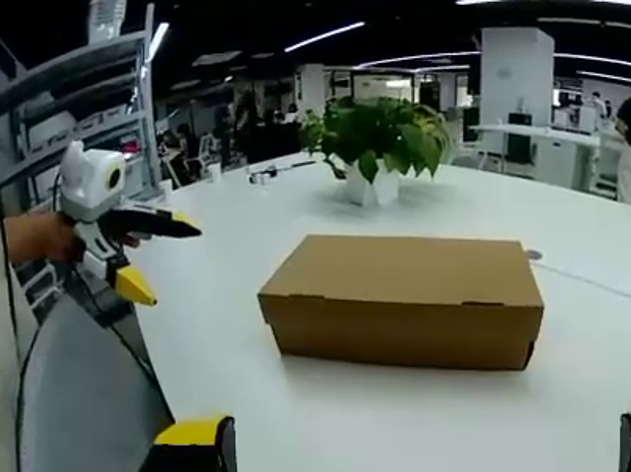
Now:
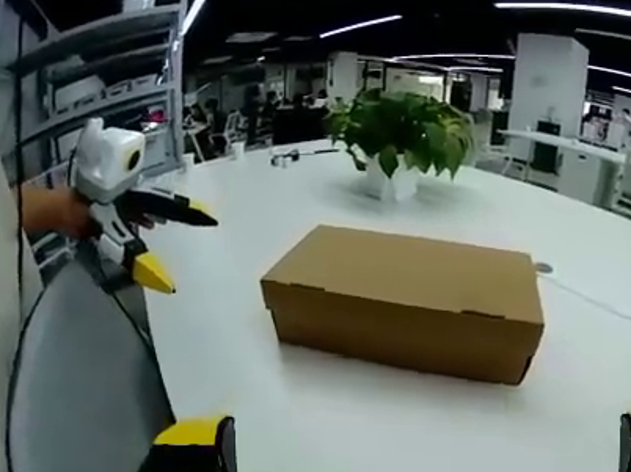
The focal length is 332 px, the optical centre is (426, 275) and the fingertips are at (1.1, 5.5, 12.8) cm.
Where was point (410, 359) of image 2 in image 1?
[412, 357]
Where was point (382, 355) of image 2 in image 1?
[384, 355]
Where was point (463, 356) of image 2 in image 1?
[466, 348]
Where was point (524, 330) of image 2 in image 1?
[524, 315]
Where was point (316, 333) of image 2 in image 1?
[317, 341]
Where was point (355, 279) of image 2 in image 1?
[351, 284]
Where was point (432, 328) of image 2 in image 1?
[432, 323]
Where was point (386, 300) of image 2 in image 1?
[386, 300]
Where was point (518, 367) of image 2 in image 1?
[522, 353]
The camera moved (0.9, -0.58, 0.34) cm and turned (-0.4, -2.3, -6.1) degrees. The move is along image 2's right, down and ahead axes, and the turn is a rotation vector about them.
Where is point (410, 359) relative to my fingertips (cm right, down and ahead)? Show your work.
In image 1: (412, 357)
Lens distortion: small
Corrected for the turn = (412, 357) rotated by (0.4, 2.3, 6.1) degrees = (417, 353)
Parallax in x = 417 - 410 = 7 px, too small to triangulate
Estimated depth ≈ 34.7 cm
Right of the camera ≈ -1.8 cm
Down from the camera ≈ 9.1 cm
Offset = (right, down, depth) - fingertips = (-1.8, 9.1, 34.7) - (1.1, 5.5, 12.8) = (-2.9, 3.6, 21.9) cm
Is that point where the fingertips would close? no
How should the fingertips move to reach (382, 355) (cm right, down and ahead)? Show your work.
In image 1: (384, 355)
Lens distortion: small
Corrected for the turn = (384, 355) rotated by (0.4, 2.3, 6.1) degrees = (389, 348)
Parallax in x = 389 - 382 = 7 px, too small to triangulate
Estimated depth ≈ 35.2 cm
Right of the camera ≈ -4.9 cm
Down from the camera ≈ 8.7 cm
Offset = (right, down, depth) - fingertips = (-4.9, 8.7, 35.2) - (1.1, 5.5, 12.8) = (-6.0, 3.2, 22.4) cm
Is that point where the fingertips would close? no
